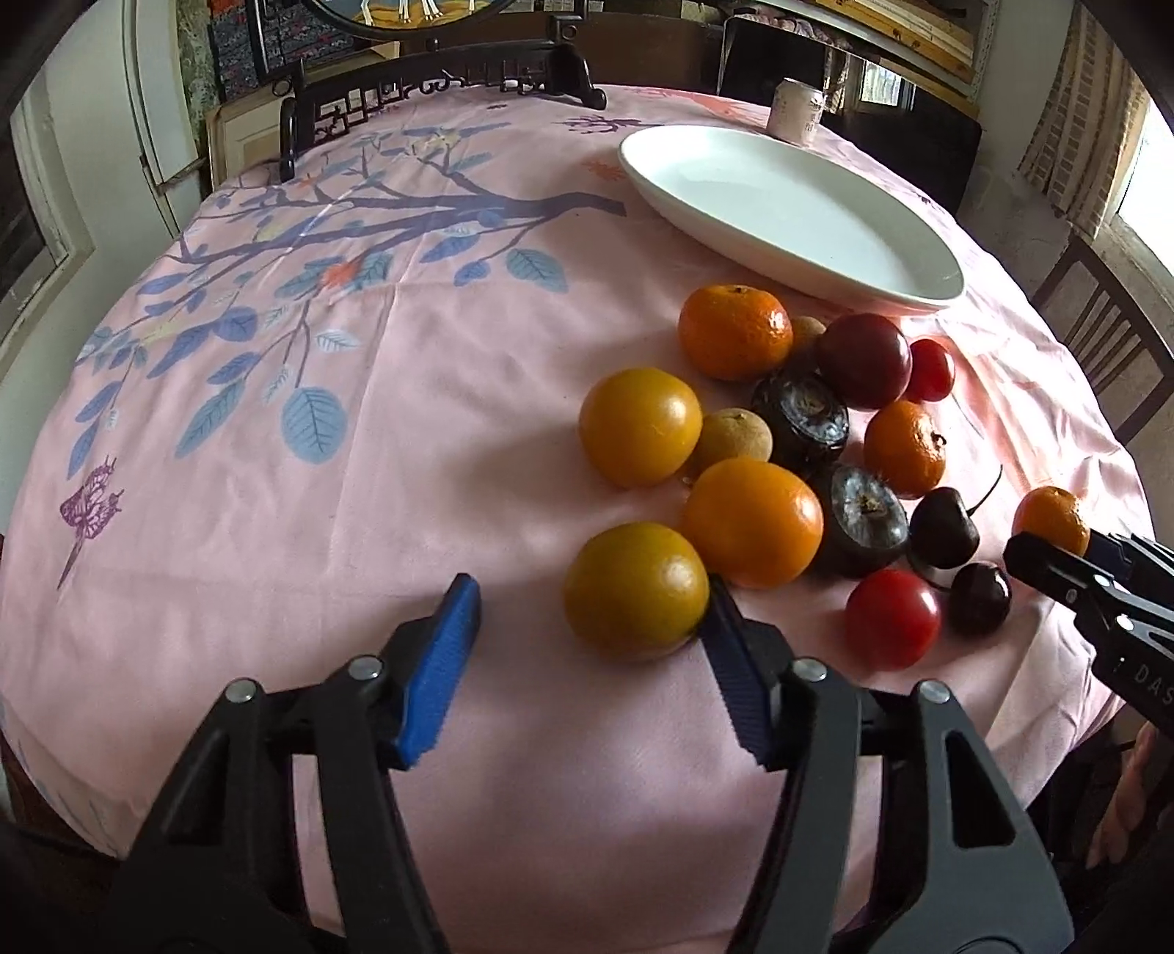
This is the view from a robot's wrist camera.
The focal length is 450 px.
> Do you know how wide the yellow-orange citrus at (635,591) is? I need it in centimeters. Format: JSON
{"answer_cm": 3.6}
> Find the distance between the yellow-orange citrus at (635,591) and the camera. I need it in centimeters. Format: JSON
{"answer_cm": 9.7}
